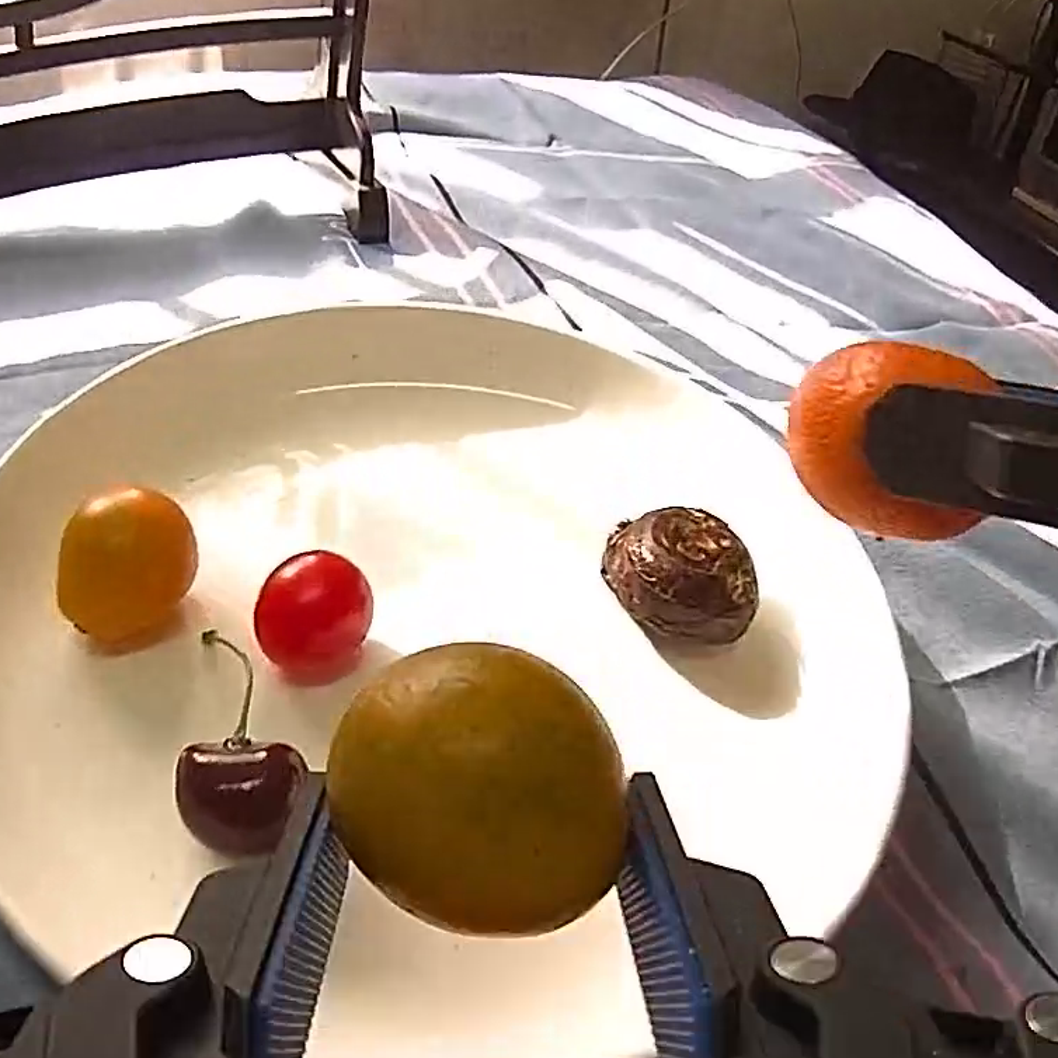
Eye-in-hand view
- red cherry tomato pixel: (313,616)
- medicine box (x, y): Not in view
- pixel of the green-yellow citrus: (477,789)
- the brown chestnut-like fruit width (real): 0.039 m
